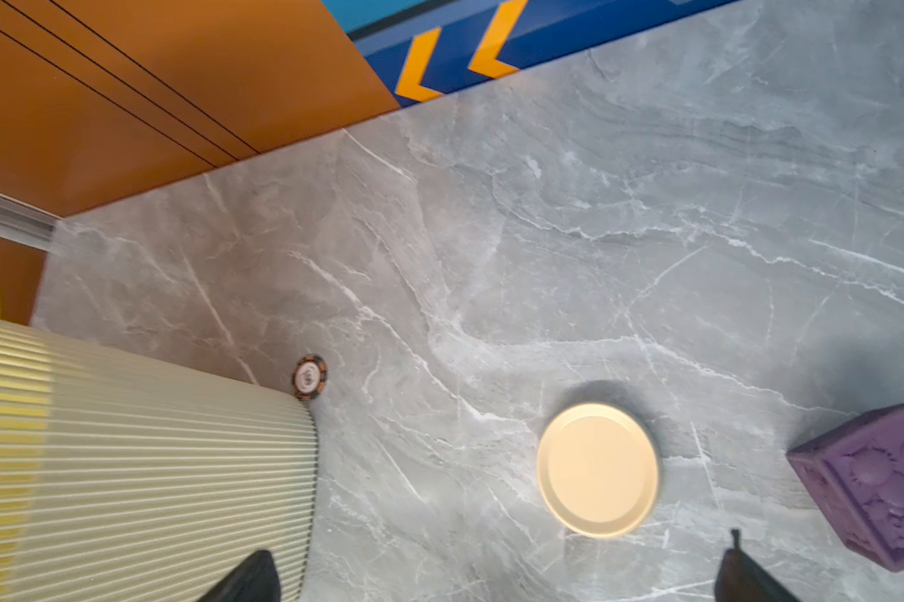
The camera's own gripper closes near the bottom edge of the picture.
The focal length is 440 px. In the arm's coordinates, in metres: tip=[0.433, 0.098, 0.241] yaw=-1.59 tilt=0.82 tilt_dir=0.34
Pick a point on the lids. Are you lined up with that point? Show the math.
Lids: pixel (598, 469)
Spot straight below the gripper: (612, 500)
Gap right in the picture ≈ -0.008 m
Gap up in the picture ≈ 0.018 m
Picture right, in the arm's axes = (cos(yaw), sin(yaw)) = (cos(-1.59), sin(-1.59)) = (-0.019, -1.000)
Picture up, in the arm's axes = (-sin(yaw), cos(yaw)) = (1.000, -0.019)
Move = gap right · picture right + gap up · picture up = -0.008 · (-0.019, -1.000) + 0.018 · (1.000, -0.019) = (0.018, 0.008) m
New position = tip + move = (0.433, 0.098) + (0.018, 0.008) = (0.451, 0.106) m
Length of the move = √(0.018² + 0.008²) = 0.01970 m
Lined up (within 0.02 m)? 0.01970 < 0.02, so yes
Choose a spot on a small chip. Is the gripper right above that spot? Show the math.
Small chip: pixel (309, 377)
Spot straight below the gripper: (612, 500)
Gap right in the picture ≈ -0.275 m
Gap up in the picture ≈ 0.091 m
Picture right, in the arm's axes = (cos(yaw), sin(yaw)) = (cos(-1.59), sin(-1.59)) = (-0.019, -1.000)
Picture up, in the arm's axes = (-sin(yaw), cos(yaw)) = (1.000, -0.019)
Move = gap right · picture right + gap up · picture up = -0.275 · (-0.019, -1.000) + 0.091 · (1.000, -0.019) = (0.096, 0.273) m
New position = tip + move = (0.433, 0.098) + (0.096, 0.273) = (0.529, 0.371) m
Length of the move = √(0.096² + 0.273²) = 0.289 m
Lined up (within 0.02 m)? 0.289 ≥ 0.02, so no
